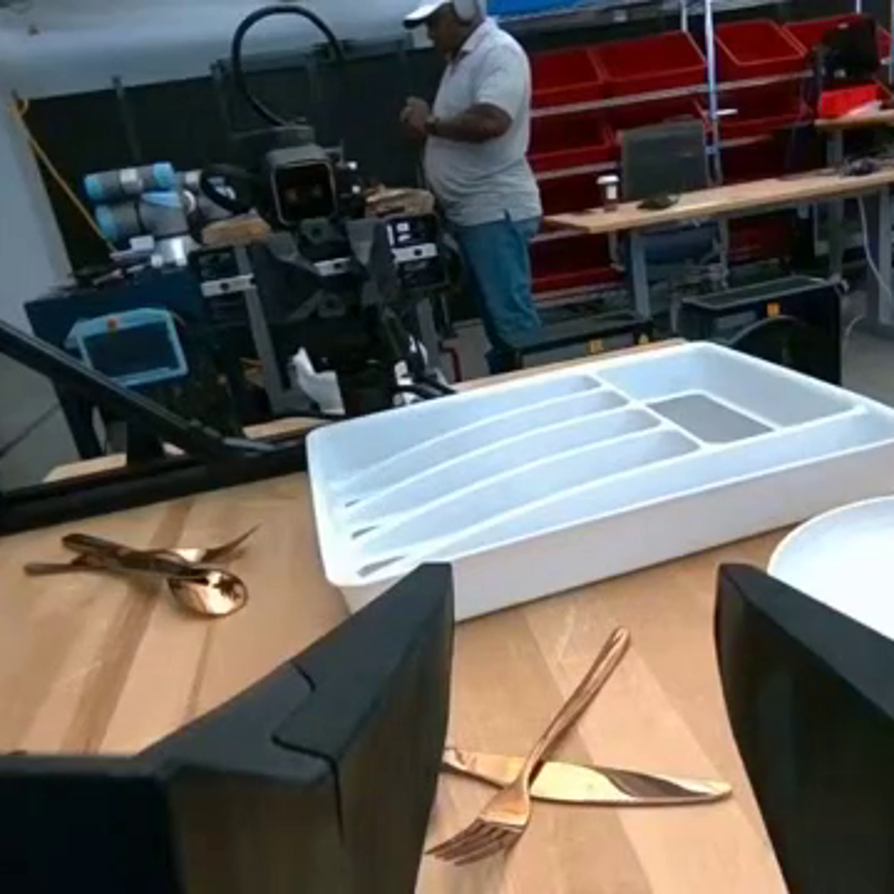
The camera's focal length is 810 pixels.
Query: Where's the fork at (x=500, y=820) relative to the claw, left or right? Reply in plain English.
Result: To bring the tool in line with the fork at (x=500, y=820), nudge it left.
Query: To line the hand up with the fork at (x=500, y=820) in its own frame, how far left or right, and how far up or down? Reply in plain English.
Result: The sideways and vertical offset from the gripper's axis to the fork at (x=500, y=820) is 1.5 cm to the left and 20.2 cm down.
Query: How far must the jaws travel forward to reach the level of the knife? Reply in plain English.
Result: The remaining forward travel before the fingers are even with the knife is 17.6 cm.
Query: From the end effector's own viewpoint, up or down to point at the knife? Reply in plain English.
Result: In the wrist camera image, pointing straight at the knife requires the gripper to move down.
